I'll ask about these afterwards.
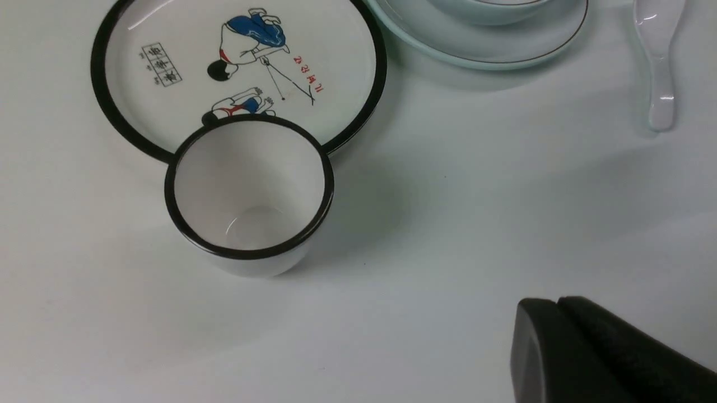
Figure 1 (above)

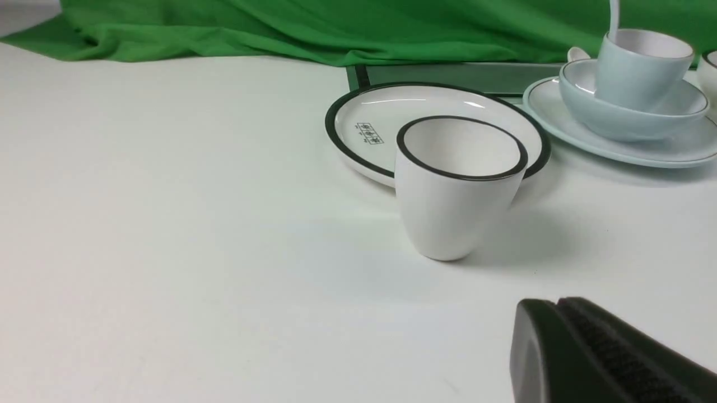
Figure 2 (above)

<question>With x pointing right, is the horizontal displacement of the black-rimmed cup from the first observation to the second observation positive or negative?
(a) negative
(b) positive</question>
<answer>(b) positive</answer>
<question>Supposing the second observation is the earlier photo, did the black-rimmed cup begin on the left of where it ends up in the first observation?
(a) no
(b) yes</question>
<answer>(a) no</answer>
